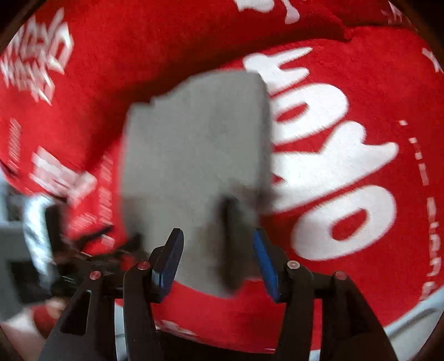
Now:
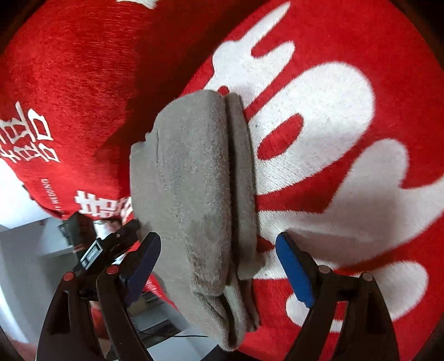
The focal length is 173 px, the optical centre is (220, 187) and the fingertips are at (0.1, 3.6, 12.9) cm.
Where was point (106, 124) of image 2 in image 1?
[132, 71]
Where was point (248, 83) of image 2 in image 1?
[274, 82]
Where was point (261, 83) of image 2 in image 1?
[283, 84]
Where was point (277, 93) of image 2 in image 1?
[293, 91]
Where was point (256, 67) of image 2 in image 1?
[281, 75]
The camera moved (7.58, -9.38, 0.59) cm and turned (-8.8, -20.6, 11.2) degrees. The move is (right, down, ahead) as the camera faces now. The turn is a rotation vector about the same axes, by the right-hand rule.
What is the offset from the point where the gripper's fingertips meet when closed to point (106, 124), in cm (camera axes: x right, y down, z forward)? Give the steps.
Same point in image 1: (132, 71)
Lens distortion: noticeable, but triangulation still works here
Corrected for the turn = (132, 71) rotated by (8.8, 20.6, -11.2) degrees = (173, 61)
Parallax in x = 173 - 106 = 67 px
Pixels from centre = 173 - 220 = -47 px
Depth = (focal length · move right - pixels from centre · move ahead) / parallax = (173 · 7.58 - (-47) · 0.59) / 67 = (1311.34 - (-27.73)) / 67 = 1339.07 / 67 = 20.0 cm
Right of the camera ≈ -16.7 cm
Down from the camera ≈ -9.2 cm
From the fingertips = (right, down, depth) - fingertips = (-16.7, -9.2, 20.0) - (0.1, 3.6, 12.9) = (-16.8, -12.8, 7.1) cm
Between the fingers? no
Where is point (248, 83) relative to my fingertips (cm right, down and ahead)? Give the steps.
Same point in image 1: (274, 82)
Lens distortion: too large to triangulate
Depth ≈ 13.0 cm
Right of the camera ≈ 2.5 cm
Down from the camera ≈ -9.1 cm
From the fingertips = (right, down, depth) - fingertips = (2.5, -9.1, 13.0) - (0.1, 3.6, 12.9) = (2.4, -12.7, 0.1) cm
Between the fingers? no
